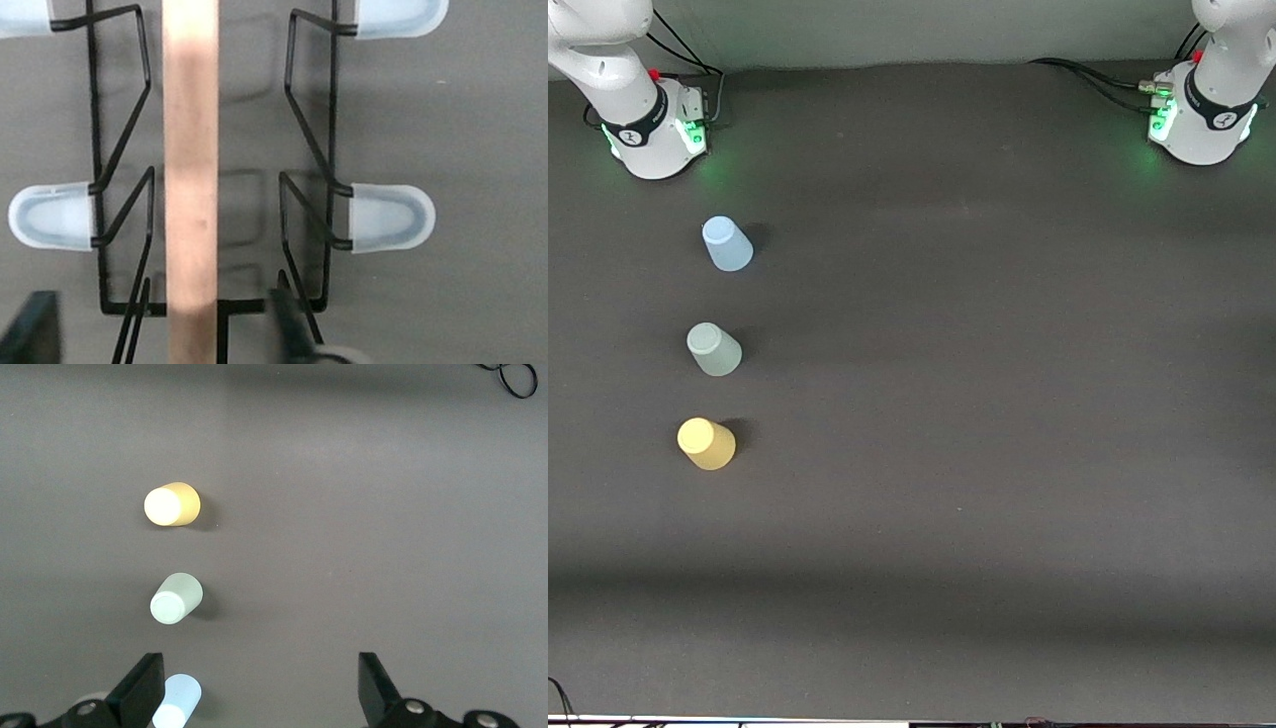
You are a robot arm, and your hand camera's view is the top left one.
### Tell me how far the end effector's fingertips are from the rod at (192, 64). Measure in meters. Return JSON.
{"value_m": 0.084}

